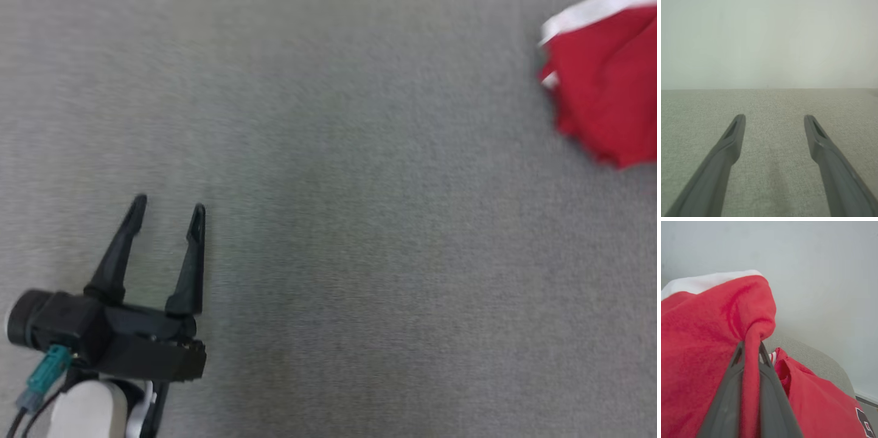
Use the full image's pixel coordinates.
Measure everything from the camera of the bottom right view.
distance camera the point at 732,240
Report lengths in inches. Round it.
13 inches

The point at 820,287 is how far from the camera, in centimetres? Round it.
37 centimetres

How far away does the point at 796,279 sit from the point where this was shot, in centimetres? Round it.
37 centimetres

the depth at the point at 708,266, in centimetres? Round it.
37 centimetres

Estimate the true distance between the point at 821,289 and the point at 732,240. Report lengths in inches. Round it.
9 inches

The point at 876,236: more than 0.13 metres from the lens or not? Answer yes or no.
Yes

